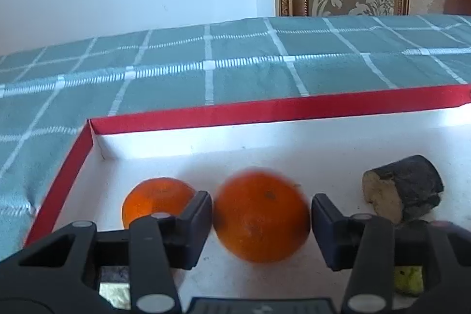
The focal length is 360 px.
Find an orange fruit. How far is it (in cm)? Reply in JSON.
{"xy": [259, 209], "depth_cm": 12.9}
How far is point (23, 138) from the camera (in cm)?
28.0
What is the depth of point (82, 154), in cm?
21.8
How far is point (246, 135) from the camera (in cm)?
25.3
